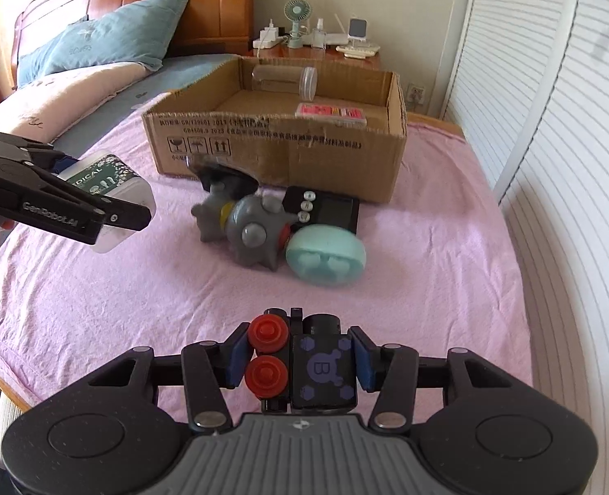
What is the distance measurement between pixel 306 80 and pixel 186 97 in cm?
17.4

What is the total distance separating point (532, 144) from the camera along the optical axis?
45.8 cm

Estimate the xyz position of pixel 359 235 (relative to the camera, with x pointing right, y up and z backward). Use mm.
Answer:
(47, 11, -258)

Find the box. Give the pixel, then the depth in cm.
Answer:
[279, 148], 25.8 cm

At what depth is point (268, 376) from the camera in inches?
4.35

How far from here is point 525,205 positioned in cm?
48.3

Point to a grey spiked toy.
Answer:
[250,230]

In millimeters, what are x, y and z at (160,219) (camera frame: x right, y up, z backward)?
(-135, 27, -264)

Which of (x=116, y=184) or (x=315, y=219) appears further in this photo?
(x=315, y=219)

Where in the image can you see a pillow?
(99, 33)

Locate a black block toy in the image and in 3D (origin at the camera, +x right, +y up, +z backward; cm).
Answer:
[311, 365], at (0.3, -4.6, -11.4)

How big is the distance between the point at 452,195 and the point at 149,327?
0.319 metres

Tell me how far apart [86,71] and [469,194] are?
1.119 metres

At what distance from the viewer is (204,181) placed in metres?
0.232

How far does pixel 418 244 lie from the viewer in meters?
0.255

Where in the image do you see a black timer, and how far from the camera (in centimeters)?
(324,209), 26.7 centimeters

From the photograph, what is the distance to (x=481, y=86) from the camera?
77.6 cm

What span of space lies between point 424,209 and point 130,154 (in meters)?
0.364

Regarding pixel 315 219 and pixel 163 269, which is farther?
pixel 315 219

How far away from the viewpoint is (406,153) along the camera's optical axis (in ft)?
1.181

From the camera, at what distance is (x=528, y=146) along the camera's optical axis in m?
0.474

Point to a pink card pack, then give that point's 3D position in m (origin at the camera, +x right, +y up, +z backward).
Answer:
[332, 113], at (0.035, 0.168, -0.355)
